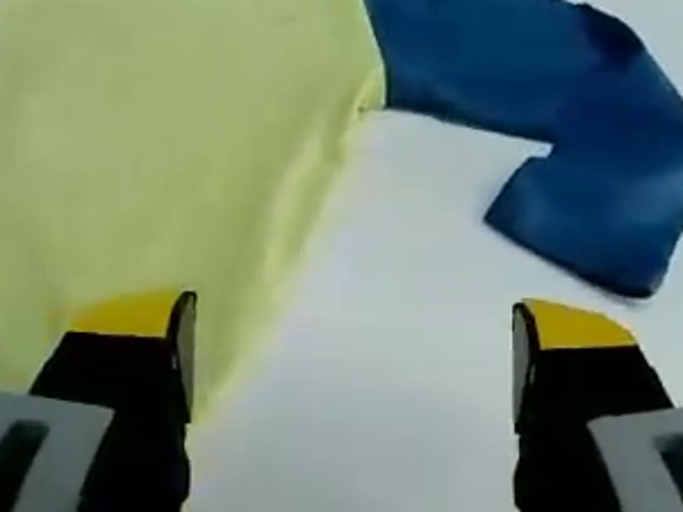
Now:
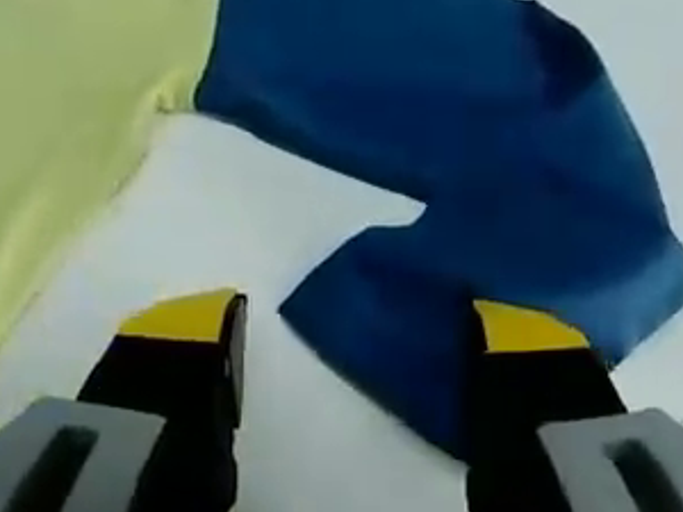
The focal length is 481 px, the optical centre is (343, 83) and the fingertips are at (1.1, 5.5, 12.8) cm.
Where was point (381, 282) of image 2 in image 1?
[543, 190]
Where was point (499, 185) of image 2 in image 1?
[594, 124]
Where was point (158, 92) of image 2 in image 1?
[357, 98]
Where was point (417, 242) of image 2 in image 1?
[558, 163]
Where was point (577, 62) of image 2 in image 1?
[624, 44]
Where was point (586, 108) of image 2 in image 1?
[635, 70]
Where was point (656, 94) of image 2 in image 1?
out of view
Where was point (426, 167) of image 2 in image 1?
[548, 121]
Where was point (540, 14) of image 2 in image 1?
[593, 14]
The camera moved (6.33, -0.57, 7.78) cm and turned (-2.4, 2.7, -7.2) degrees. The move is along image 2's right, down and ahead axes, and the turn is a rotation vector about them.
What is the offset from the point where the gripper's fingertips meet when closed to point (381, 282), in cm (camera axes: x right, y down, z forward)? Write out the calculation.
Same point in image 1: (543, 190)
Lens distortion: too large to triangulate
Depth ~ 12.6 cm
Right of the camera ~ 1.0 cm
Down from the camera ~ 5.6 cm
From the fingertips = (right, down, depth) - fingertips = (1.0, 5.6, 12.6) - (1.1, 5.5, 12.8) = (-0.1, 0.1, -0.2) cm
Between the fingers? yes
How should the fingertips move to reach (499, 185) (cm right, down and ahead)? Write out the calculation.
Same point in image 1: (594, 124)
Lens distortion: too large to triangulate
Depth ~ 14.7 cm
Right of the camera ~ 5.0 cm
Down from the camera ~ 3.3 cm
From the fingertips = (right, down, depth) - fingertips = (5.0, 3.3, 14.7) - (1.1, 5.5, 12.8) = (3.9, -2.2, 1.9) cm
Between the fingers? no
